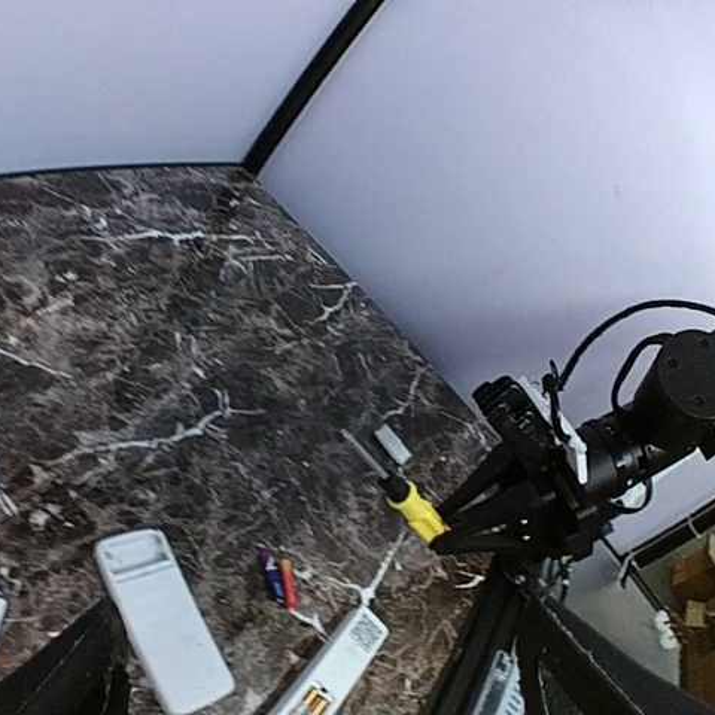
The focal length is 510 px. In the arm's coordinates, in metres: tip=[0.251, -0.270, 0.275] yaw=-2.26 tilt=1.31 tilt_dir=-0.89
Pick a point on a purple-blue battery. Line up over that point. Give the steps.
Purple-blue battery: pixel (273, 577)
Where the gripper would land: (62, 705)
Gap right in the picture ≈ 0.141 m
Gap up in the picture ≈ 0.134 m
Picture right, in the arm's axes = (cos(yaw), sin(yaw)) = (cos(-2.26), sin(-2.26)) = (-0.636, -0.772)
Picture up, in the arm's axes = (-sin(yaw), cos(yaw)) = (0.772, -0.636)
Move = gap right × picture right + gap up × picture up = 0.141 × (-0.636, -0.772) + 0.134 × (0.772, -0.636) = (0.014, -0.194) m
Target = tip + move = (0.251, -0.270) + (0.014, -0.194) = (0.265, -0.464) m
Length of the move = √(0.014² + (-0.194)²) = 0.195 m
Already lined up (within 0.02 m)? 0.195 ≥ 0.02, so no
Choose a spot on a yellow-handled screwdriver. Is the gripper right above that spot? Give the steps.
Yellow-handled screwdriver: pixel (402, 495)
Where the gripper would land: (62, 705)
Gap right in the picture ≈ 0.129 m
Gap up in the picture ≈ 0.127 m
Picture right, in the arm's axes = (cos(yaw), sin(yaw)) = (cos(-2.26), sin(-2.26)) = (-0.636, -0.772)
Picture up, in the arm's axes = (-sin(yaw), cos(yaw)) = (0.772, -0.636)
Move = gap right × picture right + gap up × picture up = 0.129 × (-0.636, -0.772) + 0.127 × (0.772, -0.636) = (0.016, -0.180) m
Target = tip + move = (0.251, -0.270) + (0.016, -0.180) = (0.267, -0.450) m
Length of the move = √(0.016² + (-0.180)²) = 0.181 m
Lined up (within 0.02 m)? 0.181 ≥ 0.02, so no
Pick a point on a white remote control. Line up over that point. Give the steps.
White remote control: pixel (178, 651)
Where the gripper would land: (62, 705)
Gap right in the picture ≈ 0.065 m
Gap up in the picture ≈ 0.053 m
Picture right, in the arm's axes = (cos(yaw), sin(yaw)) = (cos(-2.26), sin(-2.26)) = (-0.636, -0.772)
Picture up, in the arm's axes = (-sin(yaw), cos(yaw)) = (0.772, -0.636)
Move = gap right × picture right + gap up × picture up = 0.065 × (-0.636, -0.772) + 0.053 × (0.772, -0.636) = (0.000, -0.084) m
Target = tip + move = (0.251, -0.270) + (0.000, -0.084) = (0.251, -0.354) m
Length of the move = √(0.000² + (-0.084)²) = 0.084 m
Already lined up (within 0.02 m)? 0.084 ≥ 0.02, so no
